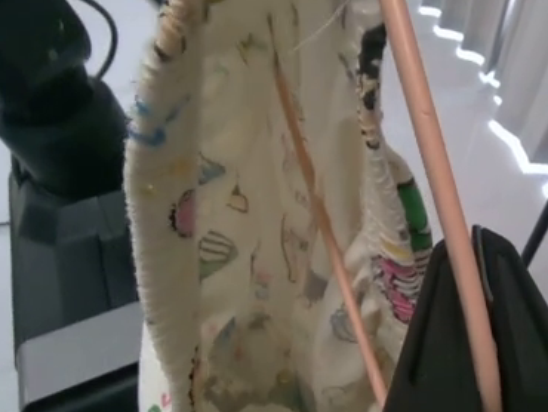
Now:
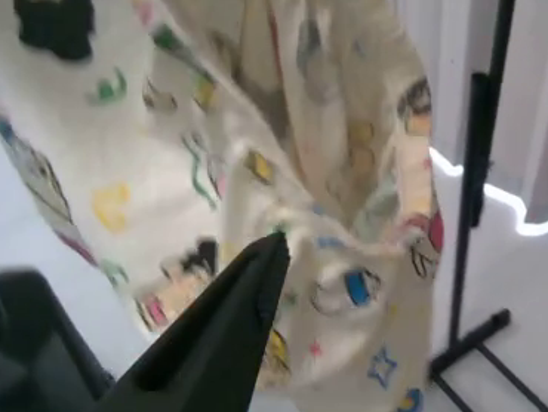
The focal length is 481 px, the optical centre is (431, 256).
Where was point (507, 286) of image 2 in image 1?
out of view
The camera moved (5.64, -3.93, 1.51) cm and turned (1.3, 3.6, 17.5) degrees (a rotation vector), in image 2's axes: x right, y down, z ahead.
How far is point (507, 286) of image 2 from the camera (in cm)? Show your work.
In image 1: out of view, so can't triangulate
Estimated depth ≈ 135.9 cm
